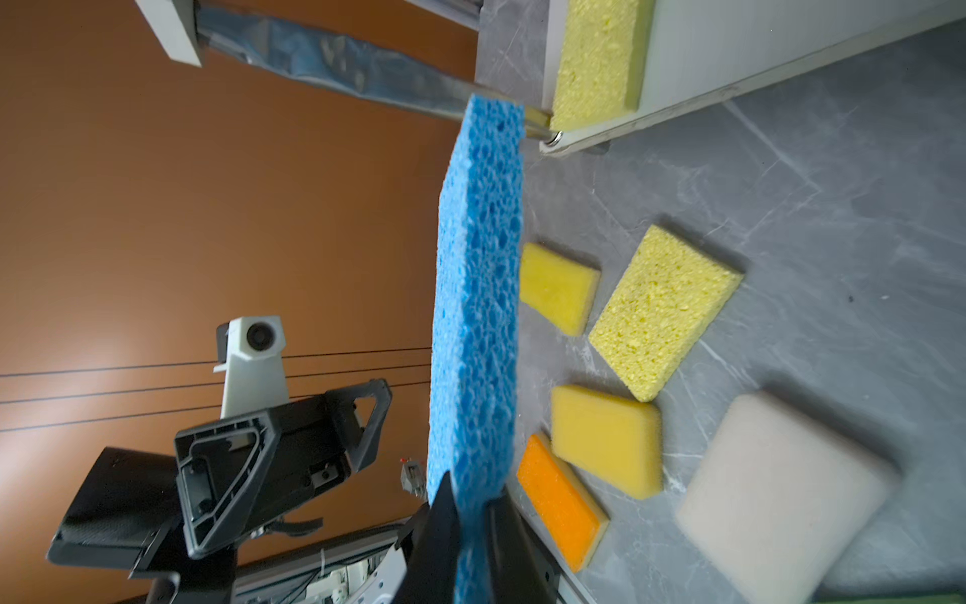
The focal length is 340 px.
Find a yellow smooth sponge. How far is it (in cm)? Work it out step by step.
Position in the image: (558, 284)
Opposite edges: (542, 314), (566, 259)
Apparent size = sqrt((566 - 542)**2 + (314 - 259)**2) = 60 px
Real size ~ 6.7 cm
Distance from the camera = focal length * real size / apparent size = 340 * 6.7 / 60 = 38.0 cm
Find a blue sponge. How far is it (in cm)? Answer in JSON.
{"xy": [481, 198], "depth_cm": 8.1}
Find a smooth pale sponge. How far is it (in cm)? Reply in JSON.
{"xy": [786, 489], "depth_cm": 19.7}
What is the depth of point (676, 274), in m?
0.264
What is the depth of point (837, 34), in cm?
15.2
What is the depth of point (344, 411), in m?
0.276
